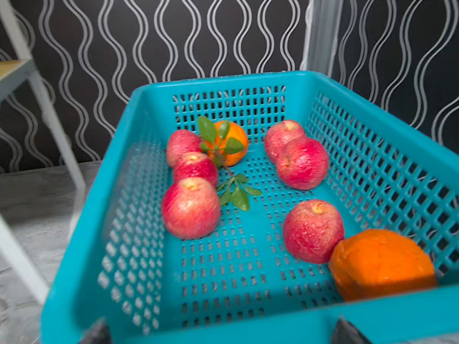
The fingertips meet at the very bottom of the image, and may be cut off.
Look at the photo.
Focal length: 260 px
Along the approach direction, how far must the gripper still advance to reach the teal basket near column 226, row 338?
Roughly 0.7 centimeters.
